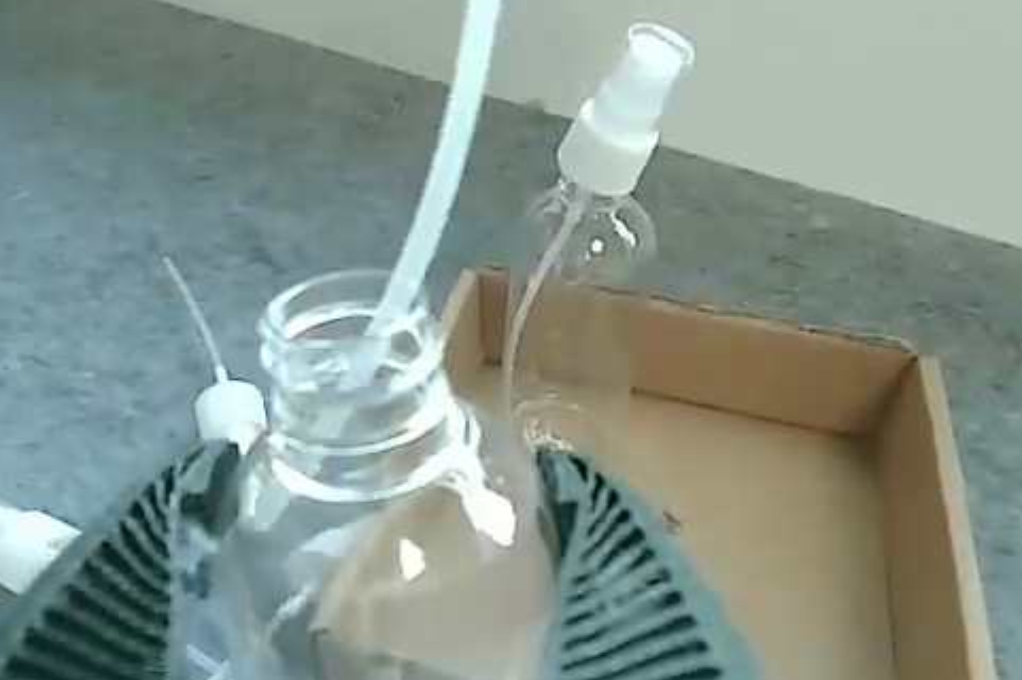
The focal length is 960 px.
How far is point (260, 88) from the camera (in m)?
0.542
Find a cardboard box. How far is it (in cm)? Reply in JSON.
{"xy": [795, 453], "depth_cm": 32.3}
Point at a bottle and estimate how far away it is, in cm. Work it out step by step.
Position in the image: (387, 551)
Endpoints: (226, 533), (551, 533)
Size in the image = 551 − 226 = 325 px
Actual size ≈ 3.7 cm
Depth = focal length × actual size ÷ size in the image = 960 × 3.7 ÷ 325 = 10.9 cm
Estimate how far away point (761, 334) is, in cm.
31.8
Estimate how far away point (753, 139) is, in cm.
47.1
